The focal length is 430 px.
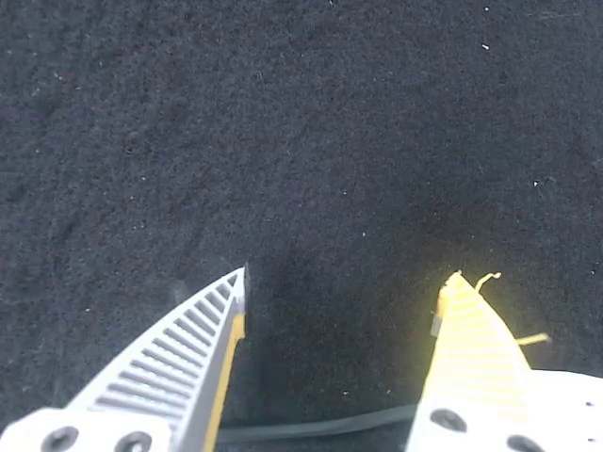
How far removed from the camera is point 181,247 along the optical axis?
0.495 ft

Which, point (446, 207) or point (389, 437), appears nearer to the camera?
point (389, 437)

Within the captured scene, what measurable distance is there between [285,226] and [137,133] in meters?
0.06

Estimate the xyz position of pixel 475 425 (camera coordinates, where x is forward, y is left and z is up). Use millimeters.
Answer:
(67, -29, -32)

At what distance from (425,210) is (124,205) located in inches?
4.54

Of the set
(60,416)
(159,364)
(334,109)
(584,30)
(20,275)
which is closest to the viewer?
(60,416)

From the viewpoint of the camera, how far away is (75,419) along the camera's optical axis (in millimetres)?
76

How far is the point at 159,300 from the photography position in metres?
0.15

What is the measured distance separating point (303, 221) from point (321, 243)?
1.1 centimetres

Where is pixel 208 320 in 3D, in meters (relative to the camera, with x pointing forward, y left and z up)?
(0.113, 0.022, -0.027)

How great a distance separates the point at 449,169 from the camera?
18.1 cm

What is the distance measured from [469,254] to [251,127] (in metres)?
0.10

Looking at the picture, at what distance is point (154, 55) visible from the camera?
0.16 meters

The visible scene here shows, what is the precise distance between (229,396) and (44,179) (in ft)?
0.32

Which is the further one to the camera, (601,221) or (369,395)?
(601,221)

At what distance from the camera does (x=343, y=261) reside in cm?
16.3

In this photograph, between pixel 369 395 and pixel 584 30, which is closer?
pixel 369 395

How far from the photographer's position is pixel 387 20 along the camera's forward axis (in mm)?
188

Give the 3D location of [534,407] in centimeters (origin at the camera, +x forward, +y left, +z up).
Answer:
(7.2, -4.1, -3.1)

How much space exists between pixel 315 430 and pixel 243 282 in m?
0.06

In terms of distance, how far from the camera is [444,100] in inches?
7.34

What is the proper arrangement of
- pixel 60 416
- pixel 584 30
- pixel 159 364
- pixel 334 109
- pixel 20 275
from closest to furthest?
pixel 60 416 → pixel 159 364 → pixel 20 275 → pixel 334 109 → pixel 584 30

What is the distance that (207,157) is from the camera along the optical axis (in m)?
0.16
